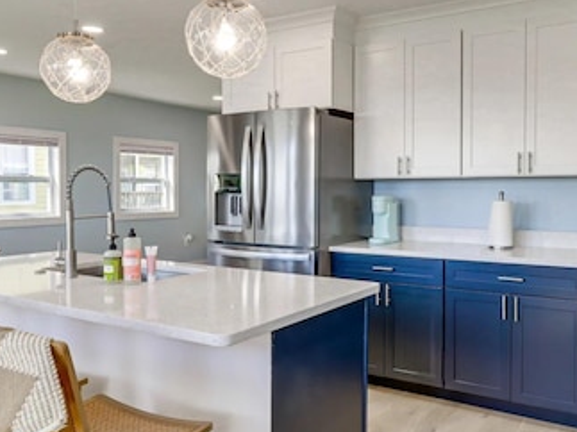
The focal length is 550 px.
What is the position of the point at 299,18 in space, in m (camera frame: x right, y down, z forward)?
(0.08, -1.37, 3.74)

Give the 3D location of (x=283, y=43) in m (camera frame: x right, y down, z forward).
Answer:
(-0.03, -1.22, 3.85)

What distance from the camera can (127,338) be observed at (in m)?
1.97

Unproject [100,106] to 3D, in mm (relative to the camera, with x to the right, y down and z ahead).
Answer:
(-2193, -1310, 6666)

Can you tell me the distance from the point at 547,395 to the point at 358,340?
5.05 ft

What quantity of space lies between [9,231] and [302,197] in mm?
3712

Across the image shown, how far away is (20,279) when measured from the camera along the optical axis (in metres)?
2.26

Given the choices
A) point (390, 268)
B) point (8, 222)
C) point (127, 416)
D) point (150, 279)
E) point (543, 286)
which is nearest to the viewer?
point (127, 416)

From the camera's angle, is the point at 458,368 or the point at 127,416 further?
the point at 458,368

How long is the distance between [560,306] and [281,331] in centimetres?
189

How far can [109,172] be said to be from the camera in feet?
22.5

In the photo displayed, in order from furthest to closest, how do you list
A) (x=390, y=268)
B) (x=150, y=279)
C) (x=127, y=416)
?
(x=390, y=268), (x=150, y=279), (x=127, y=416)

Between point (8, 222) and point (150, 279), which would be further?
point (8, 222)

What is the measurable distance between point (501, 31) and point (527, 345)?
6.23 feet

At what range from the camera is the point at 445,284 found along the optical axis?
10.3ft

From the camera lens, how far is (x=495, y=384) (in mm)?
3024

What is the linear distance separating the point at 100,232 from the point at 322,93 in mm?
4007

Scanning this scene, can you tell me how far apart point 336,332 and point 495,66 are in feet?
7.43

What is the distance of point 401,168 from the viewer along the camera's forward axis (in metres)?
3.67

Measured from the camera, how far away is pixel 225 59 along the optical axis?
2182 mm

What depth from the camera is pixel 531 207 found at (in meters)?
3.45

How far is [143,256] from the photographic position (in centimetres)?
259
